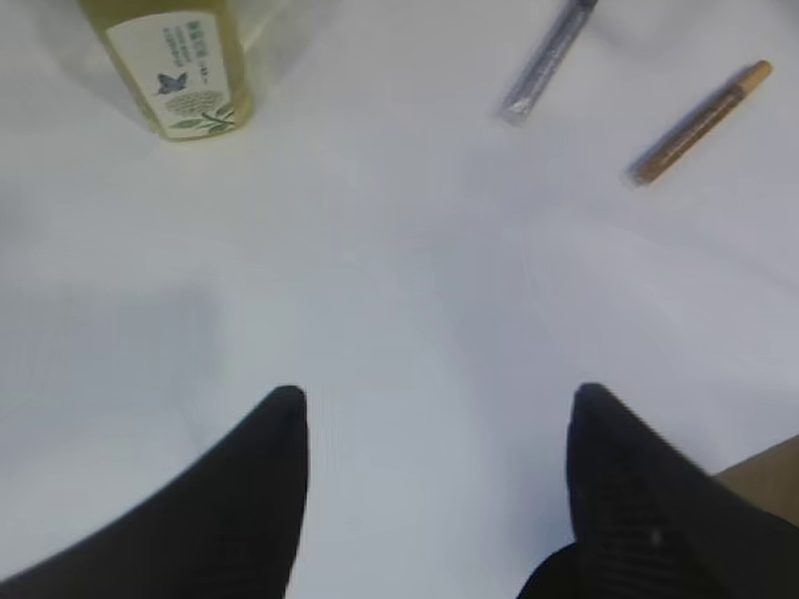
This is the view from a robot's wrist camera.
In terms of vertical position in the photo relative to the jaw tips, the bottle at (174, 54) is further up.
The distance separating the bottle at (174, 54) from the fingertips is 24.2 cm.
